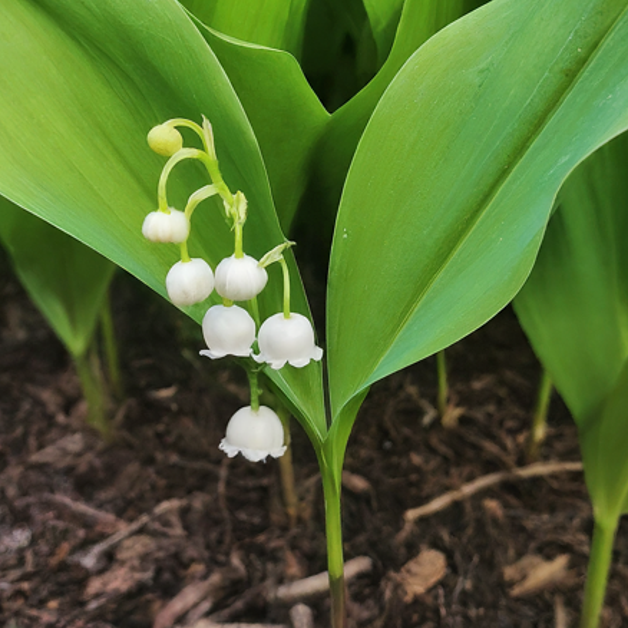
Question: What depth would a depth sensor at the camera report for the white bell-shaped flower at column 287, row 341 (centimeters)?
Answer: 13 centimetres

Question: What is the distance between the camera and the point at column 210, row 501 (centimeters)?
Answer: 19 centimetres

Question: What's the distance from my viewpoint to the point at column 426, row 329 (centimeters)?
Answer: 13 centimetres

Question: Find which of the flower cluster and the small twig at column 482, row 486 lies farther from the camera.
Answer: the small twig

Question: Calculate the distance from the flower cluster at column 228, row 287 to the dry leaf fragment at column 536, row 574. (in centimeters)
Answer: 9 centimetres

